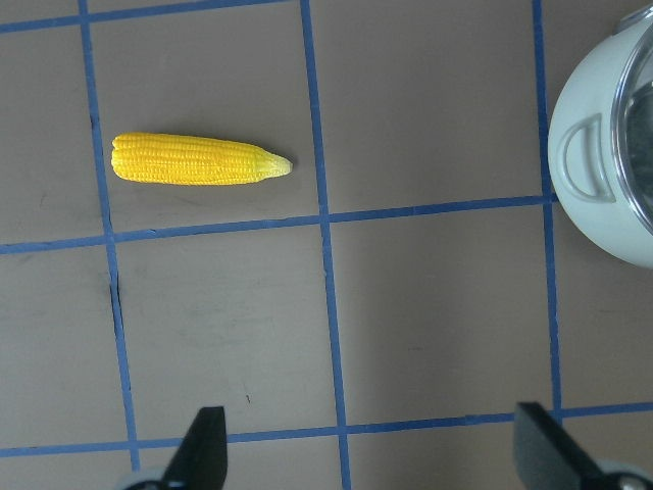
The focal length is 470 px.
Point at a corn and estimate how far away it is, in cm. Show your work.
Position in the image: (144, 157)
Endpoints: (113, 155), (291, 167)
Size in pixels = √((291 − 113)² + (167 − 155)²) = 178 px
Physical size ≈ 17.8 cm
Depth = focal length × physical size / size in pixels = 470 × 17.8 / 178 = 47.0 cm
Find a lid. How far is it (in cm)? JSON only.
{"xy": [624, 132], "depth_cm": 36.5}
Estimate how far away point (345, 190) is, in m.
0.511
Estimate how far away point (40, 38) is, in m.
0.509
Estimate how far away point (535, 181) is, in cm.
50.4
